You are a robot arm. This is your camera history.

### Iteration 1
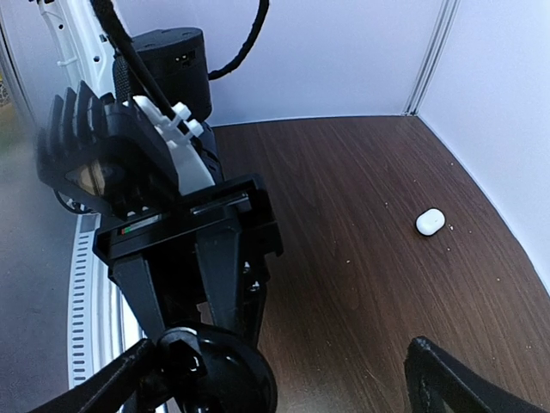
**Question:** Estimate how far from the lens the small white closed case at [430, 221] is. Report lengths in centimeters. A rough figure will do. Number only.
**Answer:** 46

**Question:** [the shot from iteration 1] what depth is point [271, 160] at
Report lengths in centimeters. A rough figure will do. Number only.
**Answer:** 55


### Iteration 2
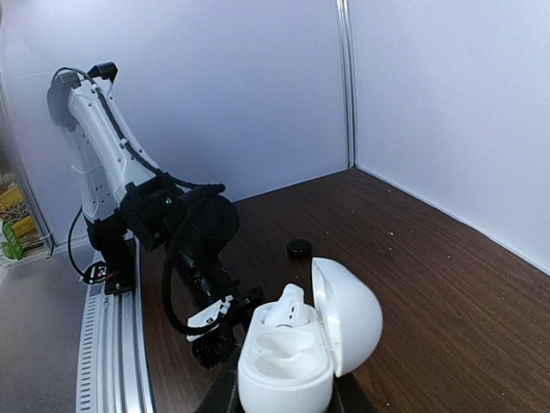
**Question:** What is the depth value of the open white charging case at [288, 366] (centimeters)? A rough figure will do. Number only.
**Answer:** 7

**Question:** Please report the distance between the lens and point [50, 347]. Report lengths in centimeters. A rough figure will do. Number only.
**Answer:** 38


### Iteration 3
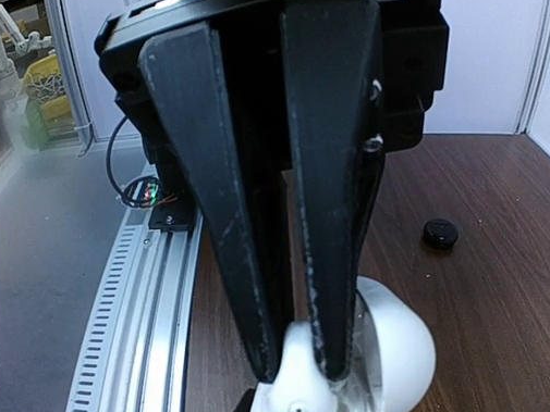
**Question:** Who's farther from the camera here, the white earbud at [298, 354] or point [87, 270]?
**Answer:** point [87, 270]


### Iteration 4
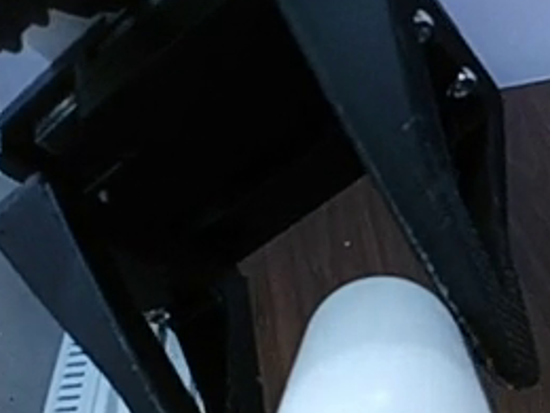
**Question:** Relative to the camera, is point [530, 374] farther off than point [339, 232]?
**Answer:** No.

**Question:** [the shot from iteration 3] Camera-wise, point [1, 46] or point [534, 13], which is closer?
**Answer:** point [534, 13]

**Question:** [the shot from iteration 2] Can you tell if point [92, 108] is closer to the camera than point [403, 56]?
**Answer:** Yes.

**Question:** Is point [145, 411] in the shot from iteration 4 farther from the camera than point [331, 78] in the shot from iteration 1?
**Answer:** No.

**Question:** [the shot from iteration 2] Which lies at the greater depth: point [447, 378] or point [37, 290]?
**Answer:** point [37, 290]

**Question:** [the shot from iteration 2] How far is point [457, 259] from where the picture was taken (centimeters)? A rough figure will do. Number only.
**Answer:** 49

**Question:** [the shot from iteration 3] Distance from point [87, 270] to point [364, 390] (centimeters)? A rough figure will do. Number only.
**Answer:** 49

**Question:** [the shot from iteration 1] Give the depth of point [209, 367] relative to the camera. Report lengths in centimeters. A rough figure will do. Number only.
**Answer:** 8

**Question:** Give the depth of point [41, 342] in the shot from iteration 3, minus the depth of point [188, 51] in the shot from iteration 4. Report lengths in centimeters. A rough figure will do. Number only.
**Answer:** 23

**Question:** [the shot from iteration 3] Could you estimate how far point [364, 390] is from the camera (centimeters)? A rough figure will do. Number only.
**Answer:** 7

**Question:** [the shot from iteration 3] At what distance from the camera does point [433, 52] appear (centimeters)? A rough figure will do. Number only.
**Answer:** 9

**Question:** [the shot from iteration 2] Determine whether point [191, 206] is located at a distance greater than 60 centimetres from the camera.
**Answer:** No.

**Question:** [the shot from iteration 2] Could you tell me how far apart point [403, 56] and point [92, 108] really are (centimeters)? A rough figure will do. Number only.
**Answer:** 71

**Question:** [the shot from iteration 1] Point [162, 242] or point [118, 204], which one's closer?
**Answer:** point [118, 204]

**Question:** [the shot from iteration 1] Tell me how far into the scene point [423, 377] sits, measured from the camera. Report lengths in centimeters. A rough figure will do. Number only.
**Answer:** 8

